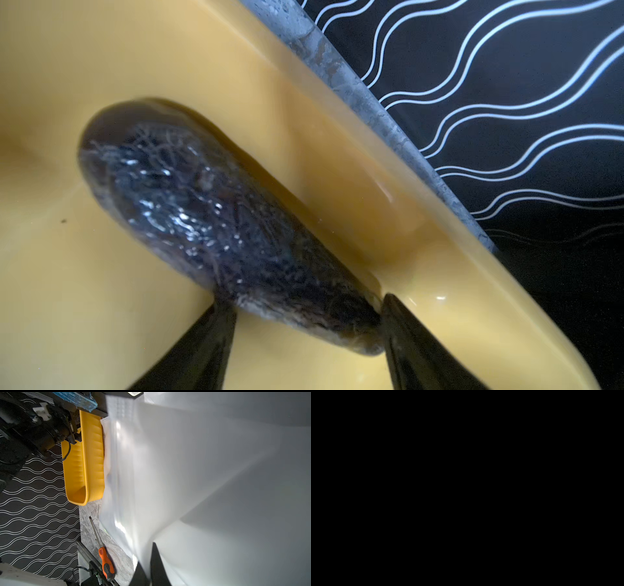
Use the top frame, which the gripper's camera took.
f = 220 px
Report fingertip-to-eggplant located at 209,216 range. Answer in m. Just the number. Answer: 0.059
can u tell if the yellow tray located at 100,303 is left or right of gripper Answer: left
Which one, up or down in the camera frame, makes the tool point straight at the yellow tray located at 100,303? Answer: up
